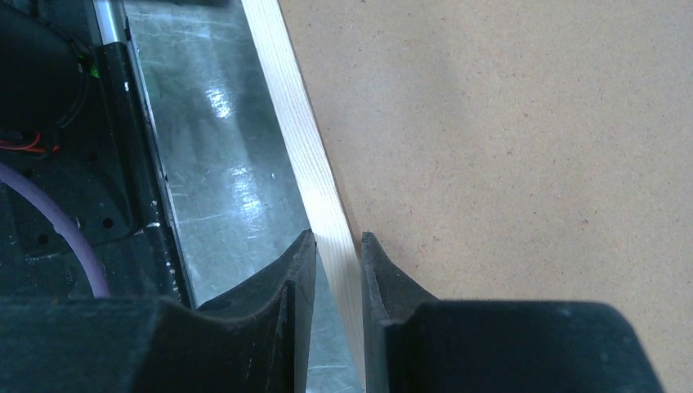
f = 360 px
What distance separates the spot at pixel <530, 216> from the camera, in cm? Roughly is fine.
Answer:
17 centimetres.
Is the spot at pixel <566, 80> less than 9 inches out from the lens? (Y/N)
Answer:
Y.
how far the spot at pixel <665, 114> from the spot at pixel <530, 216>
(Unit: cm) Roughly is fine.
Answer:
9 centimetres.
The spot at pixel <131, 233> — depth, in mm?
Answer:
212 millimetres.
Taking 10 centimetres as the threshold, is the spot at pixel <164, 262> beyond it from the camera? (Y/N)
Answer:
Y.
